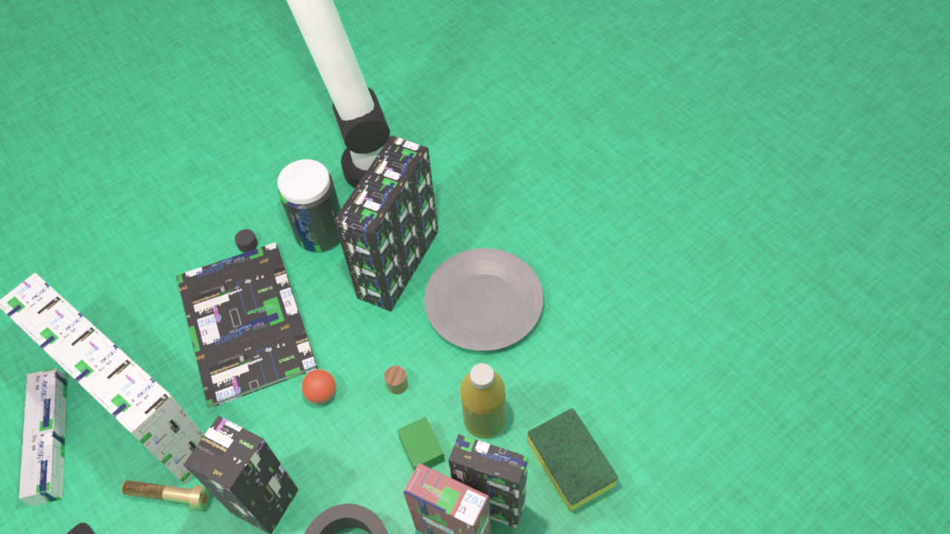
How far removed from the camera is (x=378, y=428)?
1168 millimetres

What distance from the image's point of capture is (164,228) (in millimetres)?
1370

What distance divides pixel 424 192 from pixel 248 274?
320 millimetres

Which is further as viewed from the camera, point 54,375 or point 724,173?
point 724,173

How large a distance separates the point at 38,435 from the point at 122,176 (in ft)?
1.617

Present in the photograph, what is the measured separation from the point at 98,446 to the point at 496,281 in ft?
2.058

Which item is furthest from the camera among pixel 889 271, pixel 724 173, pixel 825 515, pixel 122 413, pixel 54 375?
pixel 724 173

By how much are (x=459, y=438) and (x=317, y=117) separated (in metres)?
0.765

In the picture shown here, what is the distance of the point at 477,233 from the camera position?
1345 mm

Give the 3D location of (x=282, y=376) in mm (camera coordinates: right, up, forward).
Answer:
(-283, -161, 1203)

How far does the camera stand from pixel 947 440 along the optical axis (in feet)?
3.718

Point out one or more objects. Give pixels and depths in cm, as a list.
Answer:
- bottle (483, 402): 106.1 cm

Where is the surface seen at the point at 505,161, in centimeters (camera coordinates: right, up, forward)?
(5.2, 18.4, 142.6)

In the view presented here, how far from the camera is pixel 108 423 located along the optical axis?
3.887 ft

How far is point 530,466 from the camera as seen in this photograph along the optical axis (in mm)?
1131

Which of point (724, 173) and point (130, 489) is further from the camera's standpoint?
point (724, 173)

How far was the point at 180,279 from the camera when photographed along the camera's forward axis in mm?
1299

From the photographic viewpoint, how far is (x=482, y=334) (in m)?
1.238
